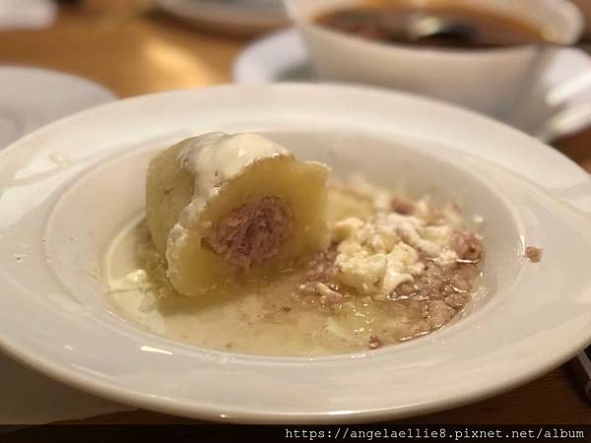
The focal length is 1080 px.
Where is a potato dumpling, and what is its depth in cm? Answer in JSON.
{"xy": [233, 210], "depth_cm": 41.1}
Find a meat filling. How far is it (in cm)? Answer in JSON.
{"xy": [252, 232], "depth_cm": 42.4}
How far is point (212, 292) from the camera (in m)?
0.419
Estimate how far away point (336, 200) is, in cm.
48.5
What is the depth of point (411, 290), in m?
0.423
